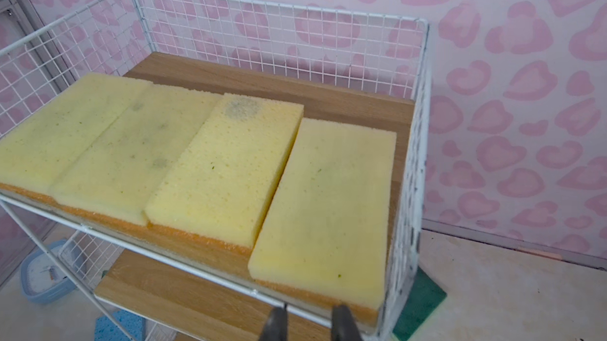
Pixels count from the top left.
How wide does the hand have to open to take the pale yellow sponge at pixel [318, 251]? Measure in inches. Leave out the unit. 2.7
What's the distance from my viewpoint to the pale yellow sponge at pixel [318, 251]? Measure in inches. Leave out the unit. 7.0
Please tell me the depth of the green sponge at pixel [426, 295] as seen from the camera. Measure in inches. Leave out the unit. 22.3
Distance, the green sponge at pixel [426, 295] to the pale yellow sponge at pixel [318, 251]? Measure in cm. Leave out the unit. 47.9
